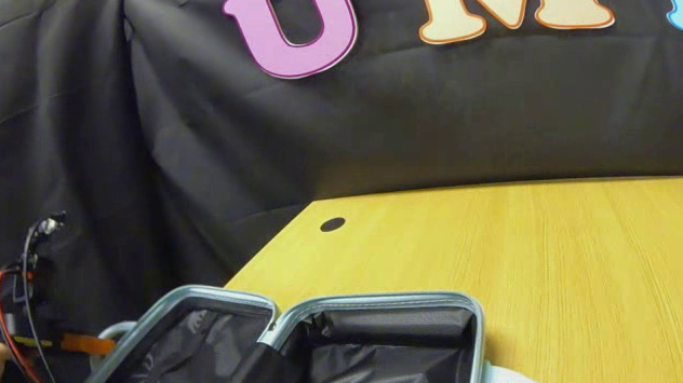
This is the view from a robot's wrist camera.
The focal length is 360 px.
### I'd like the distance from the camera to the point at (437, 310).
About 12.8 in

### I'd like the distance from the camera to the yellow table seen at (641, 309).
About 10.1 in

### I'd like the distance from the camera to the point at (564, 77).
About 20.1 in

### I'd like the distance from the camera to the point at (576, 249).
About 15.6 in

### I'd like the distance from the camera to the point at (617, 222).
About 16.3 in

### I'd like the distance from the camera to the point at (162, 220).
About 36.7 in

